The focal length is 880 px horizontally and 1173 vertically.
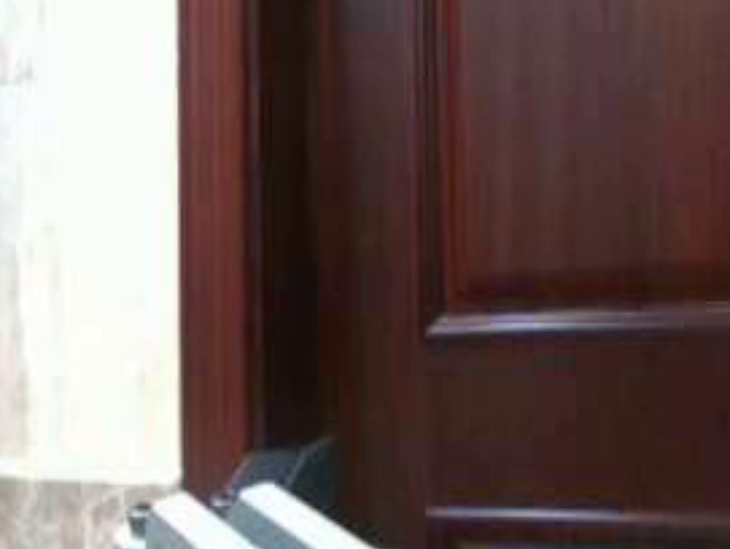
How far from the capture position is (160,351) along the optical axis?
88.1 cm

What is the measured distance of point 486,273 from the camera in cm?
84.2

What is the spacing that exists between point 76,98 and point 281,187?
22.8 cm

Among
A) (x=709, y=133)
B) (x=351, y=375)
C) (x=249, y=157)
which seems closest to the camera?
(x=709, y=133)

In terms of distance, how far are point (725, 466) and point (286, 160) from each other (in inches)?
18.20

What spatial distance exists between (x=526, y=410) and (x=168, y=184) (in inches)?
14.97

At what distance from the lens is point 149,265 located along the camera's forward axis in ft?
2.913

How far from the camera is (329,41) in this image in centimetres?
91.0

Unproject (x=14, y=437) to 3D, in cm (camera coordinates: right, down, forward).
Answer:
(-34.1, 11.7, 94.7)

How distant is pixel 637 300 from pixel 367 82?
0.315 meters

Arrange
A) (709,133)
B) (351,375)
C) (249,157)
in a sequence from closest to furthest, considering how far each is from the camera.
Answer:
(709,133) → (249,157) → (351,375)

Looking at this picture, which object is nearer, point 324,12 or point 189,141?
point 189,141

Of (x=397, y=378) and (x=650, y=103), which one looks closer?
(x=650, y=103)

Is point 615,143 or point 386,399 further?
point 386,399

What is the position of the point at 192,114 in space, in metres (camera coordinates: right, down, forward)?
(-0.158, -0.114, 0.847)

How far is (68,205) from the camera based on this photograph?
0.927 m

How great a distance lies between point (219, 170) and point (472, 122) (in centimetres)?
24.0

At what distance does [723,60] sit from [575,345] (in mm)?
239

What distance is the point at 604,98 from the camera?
2.598ft

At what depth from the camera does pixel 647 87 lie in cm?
77.4

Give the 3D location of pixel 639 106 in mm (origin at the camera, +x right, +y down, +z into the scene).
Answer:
(253, -116, 777)

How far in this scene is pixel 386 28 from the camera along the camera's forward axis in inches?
34.75

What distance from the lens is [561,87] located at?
0.809m
